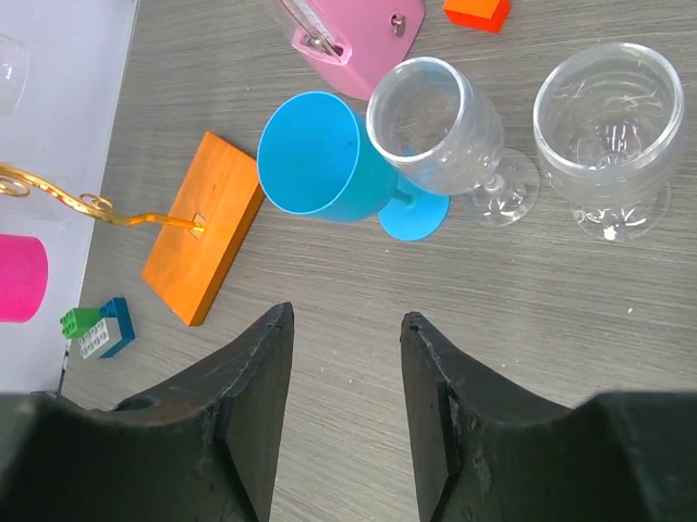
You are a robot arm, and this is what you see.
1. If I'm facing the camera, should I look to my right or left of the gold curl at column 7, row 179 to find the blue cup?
left
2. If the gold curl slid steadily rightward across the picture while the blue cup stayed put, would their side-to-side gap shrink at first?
yes
